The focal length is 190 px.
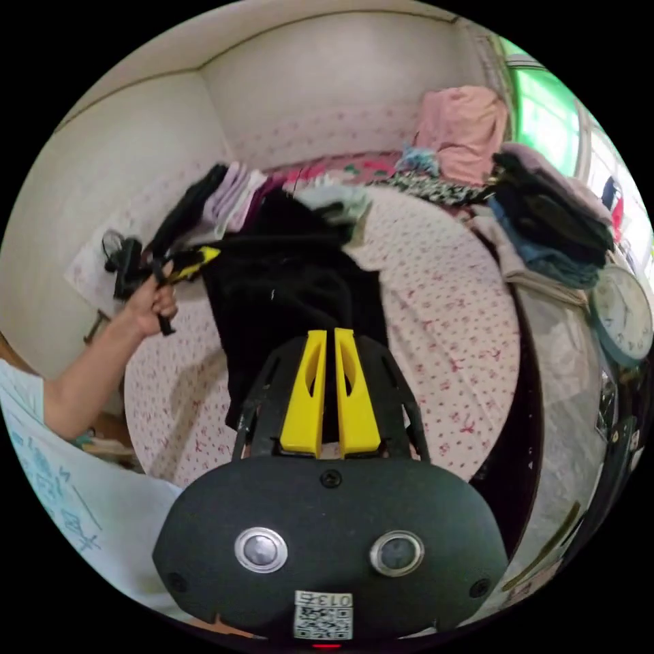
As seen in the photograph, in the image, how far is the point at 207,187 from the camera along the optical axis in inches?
16.68

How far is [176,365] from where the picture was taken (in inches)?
16.40

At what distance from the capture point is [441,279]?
1.253ft

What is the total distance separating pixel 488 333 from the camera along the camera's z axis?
297 millimetres

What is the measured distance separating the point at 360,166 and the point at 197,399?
1.838 meters

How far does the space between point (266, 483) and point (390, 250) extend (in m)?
0.522

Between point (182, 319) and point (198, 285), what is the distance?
13.9cm

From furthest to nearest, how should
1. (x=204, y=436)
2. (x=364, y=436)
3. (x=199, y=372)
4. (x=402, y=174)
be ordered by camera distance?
(x=402, y=174) → (x=199, y=372) → (x=204, y=436) → (x=364, y=436)

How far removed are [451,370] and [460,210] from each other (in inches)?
32.38

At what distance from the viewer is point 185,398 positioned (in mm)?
360

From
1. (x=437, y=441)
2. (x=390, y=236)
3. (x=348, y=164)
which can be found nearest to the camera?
(x=437, y=441)

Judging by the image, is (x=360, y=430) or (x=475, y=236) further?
(x=475, y=236)

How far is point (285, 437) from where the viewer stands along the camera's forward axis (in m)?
0.061

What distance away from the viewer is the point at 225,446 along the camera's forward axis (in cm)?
29.0

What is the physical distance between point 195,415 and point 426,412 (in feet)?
1.489

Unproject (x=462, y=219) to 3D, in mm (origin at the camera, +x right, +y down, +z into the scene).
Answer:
(580, -485, 616)

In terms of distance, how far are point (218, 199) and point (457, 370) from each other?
76.7 centimetres

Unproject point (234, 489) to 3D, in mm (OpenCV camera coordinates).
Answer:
(-27, 45, 39)

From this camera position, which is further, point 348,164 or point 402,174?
point 348,164

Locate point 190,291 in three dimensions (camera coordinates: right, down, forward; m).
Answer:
(-0.497, -0.145, 0.572)

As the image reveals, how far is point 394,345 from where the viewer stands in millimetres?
329

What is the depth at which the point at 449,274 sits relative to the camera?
0.385 meters
